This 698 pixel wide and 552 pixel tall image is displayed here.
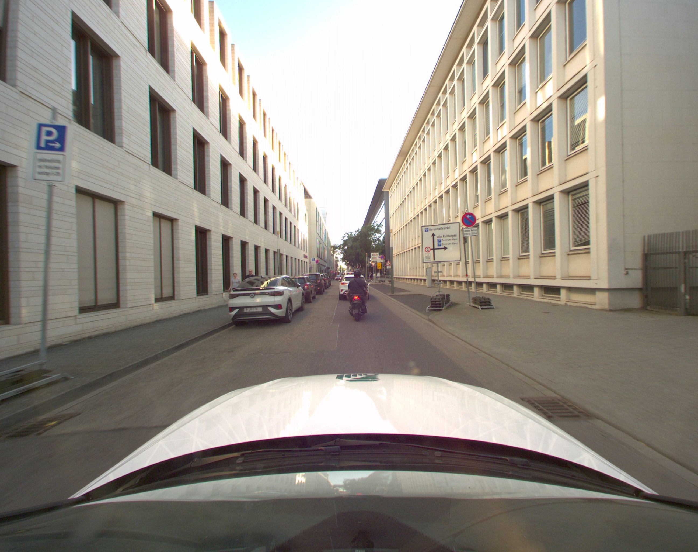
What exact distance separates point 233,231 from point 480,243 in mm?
13818

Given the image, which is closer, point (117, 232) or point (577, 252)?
point (117, 232)

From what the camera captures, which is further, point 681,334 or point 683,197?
point 683,197

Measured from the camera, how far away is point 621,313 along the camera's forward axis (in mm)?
7252

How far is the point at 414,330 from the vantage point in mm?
7193

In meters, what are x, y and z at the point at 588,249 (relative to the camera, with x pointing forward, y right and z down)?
(8.13, 7.31, -0.76)

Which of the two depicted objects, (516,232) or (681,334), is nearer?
(681,334)

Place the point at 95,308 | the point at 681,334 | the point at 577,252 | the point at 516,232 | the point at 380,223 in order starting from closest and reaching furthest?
1. the point at 681,334
2. the point at 95,308
3. the point at 577,252
4. the point at 516,232
5. the point at 380,223

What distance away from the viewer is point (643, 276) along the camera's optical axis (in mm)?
7376

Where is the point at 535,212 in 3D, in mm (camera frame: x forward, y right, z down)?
(10338, 7203, -2402)

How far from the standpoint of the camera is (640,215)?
297 inches

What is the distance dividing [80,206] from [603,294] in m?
14.4

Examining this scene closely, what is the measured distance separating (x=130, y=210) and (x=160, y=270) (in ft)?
7.56

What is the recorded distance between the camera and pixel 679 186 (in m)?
7.56

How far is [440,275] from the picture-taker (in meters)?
20.6

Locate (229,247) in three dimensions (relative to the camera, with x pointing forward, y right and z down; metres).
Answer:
(14.67, -6.97, -1.51)

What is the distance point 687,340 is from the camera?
15.5 ft

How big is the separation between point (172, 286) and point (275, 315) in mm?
4887

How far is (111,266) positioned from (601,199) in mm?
14077

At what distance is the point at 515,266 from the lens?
11656 millimetres

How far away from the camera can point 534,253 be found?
1038cm

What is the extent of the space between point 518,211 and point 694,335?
7762mm

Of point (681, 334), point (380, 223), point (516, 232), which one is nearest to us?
point (681, 334)
